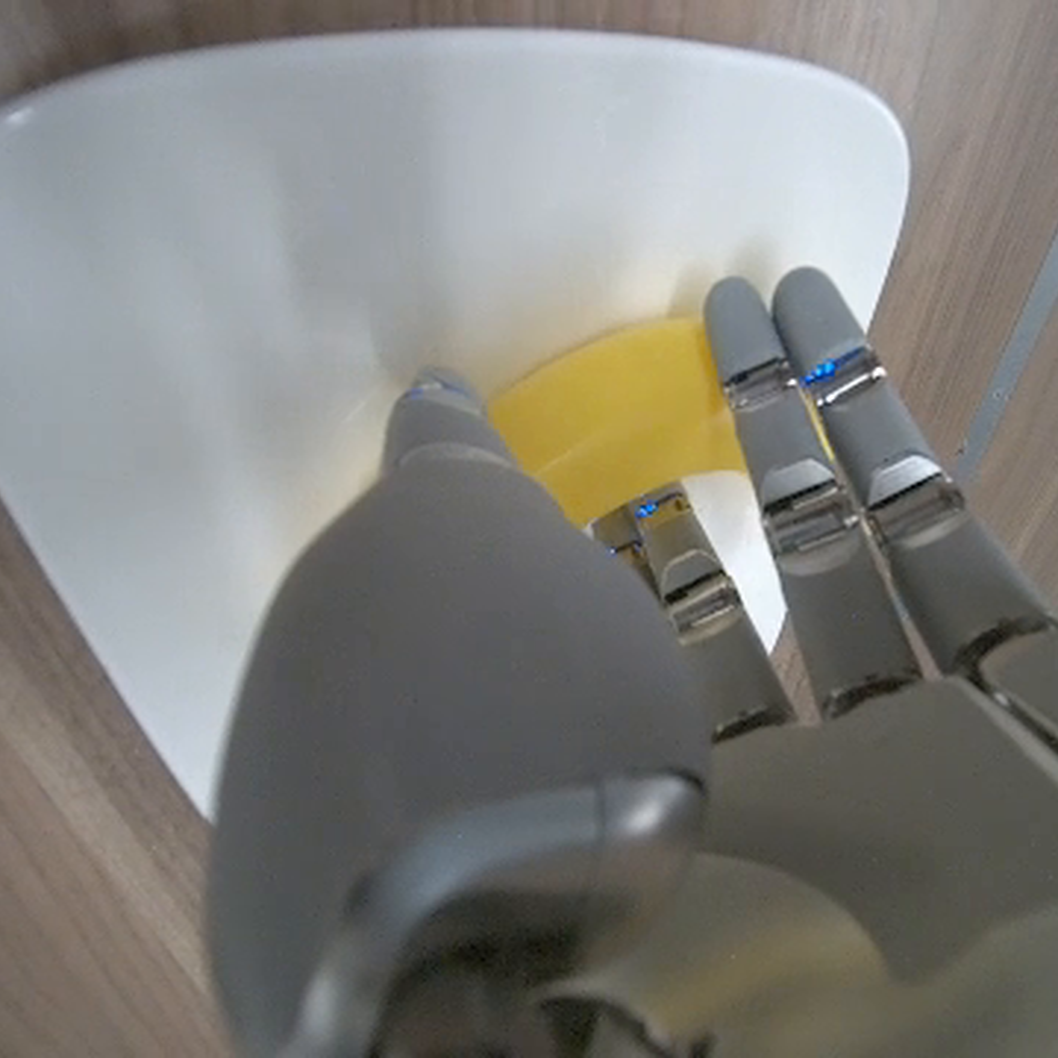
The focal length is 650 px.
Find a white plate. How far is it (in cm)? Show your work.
Position in the image: (168, 324)
Endpoints: (16, 518), (744, 54)
Size in the image = sqrt((744 - 16)^2 + (518 - 54)^2) = 863 px
True size: about 16.1 cm
Distance from the camera = focal length * true size / size in the image = 650 * 16.1 / 863 = 12.1 cm
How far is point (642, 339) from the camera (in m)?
0.141
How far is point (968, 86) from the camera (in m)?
0.186
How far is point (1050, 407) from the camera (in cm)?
31.1
